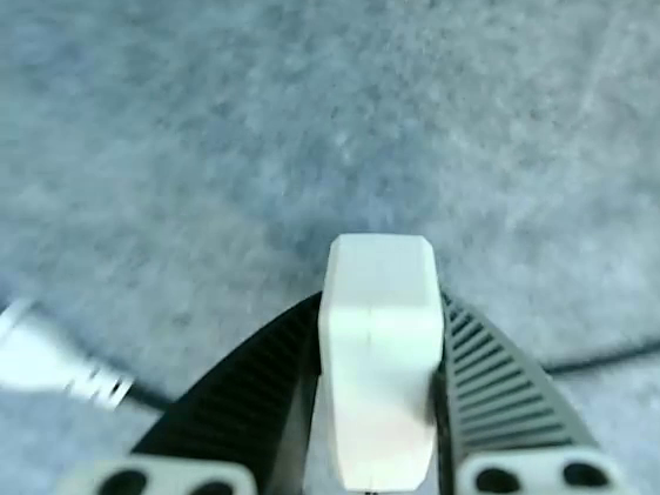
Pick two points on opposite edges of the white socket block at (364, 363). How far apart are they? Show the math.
True span ≈ 2.4 cm
Endpoints: (321, 363), (437, 363)
Span in pixels = 437 − 321 = 116 px
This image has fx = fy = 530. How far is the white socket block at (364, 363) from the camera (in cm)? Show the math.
Distance = focal length × true span ÷ span in pixels = 530 × 2.4 ÷ 116 = 11.0 cm
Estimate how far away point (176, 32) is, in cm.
11.0
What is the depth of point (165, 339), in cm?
15.4
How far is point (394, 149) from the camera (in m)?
0.122
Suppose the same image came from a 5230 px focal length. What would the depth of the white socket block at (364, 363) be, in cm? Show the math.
Distance = focal length × true span ÷ span in pixels = 5230 × 2.4 ÷ 116 = 108.2 cm
